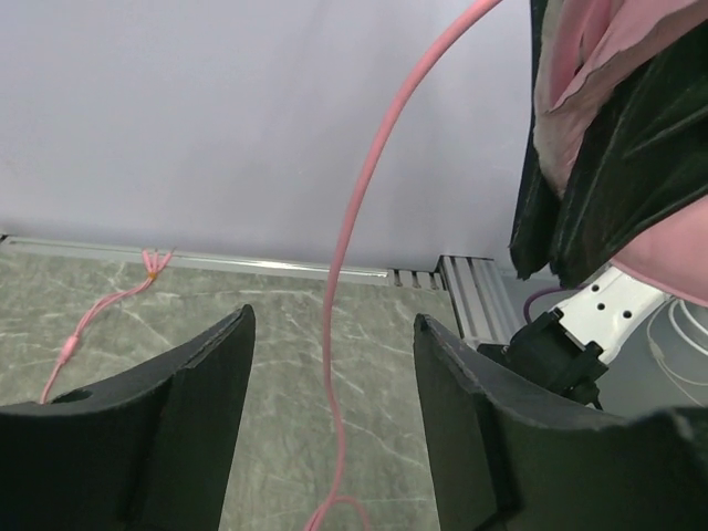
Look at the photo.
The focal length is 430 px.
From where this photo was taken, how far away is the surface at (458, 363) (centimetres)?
10.2 centimetres
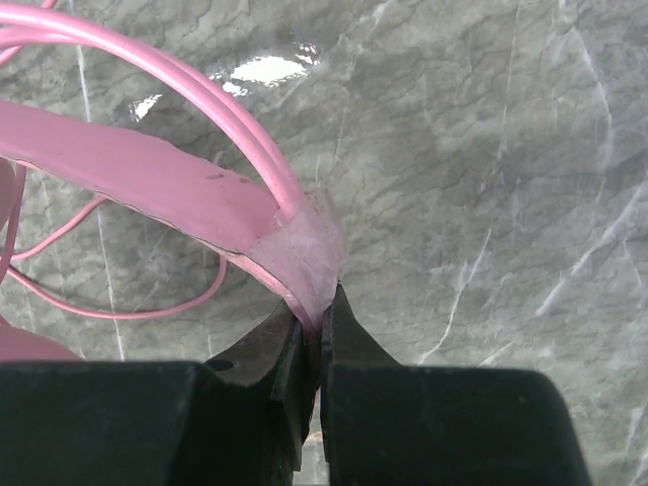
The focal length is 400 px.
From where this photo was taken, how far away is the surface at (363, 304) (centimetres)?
24.0 centimetres
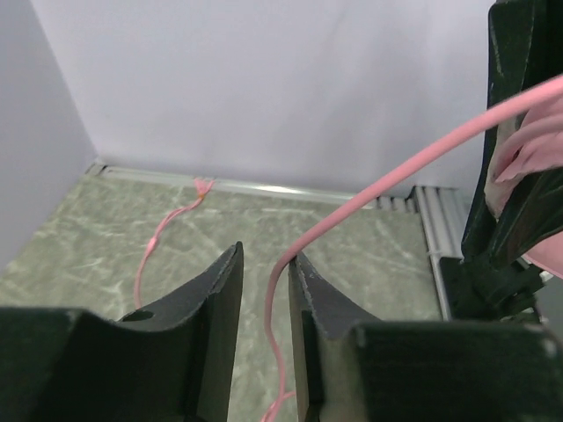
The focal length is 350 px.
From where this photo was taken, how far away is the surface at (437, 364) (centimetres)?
3.3 centimetres
